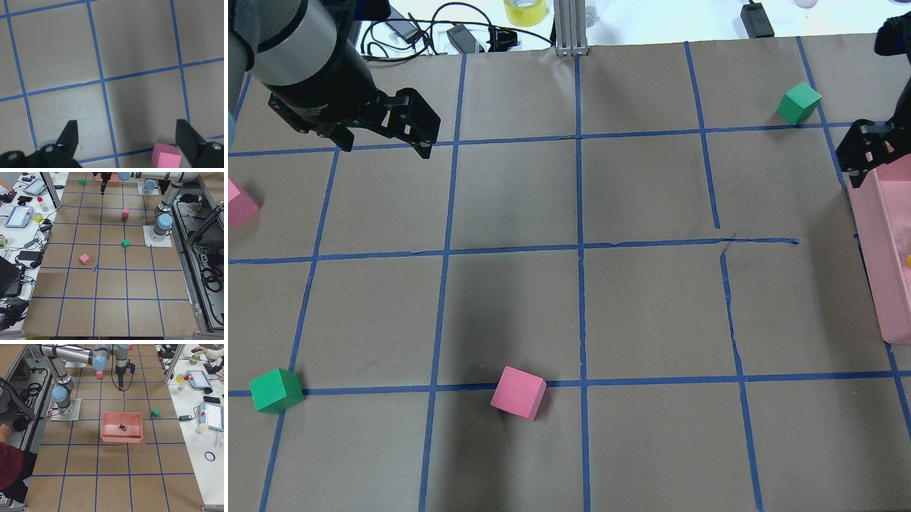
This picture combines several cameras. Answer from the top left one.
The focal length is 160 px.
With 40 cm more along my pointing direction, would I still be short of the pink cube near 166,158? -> no
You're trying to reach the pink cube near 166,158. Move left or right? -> right
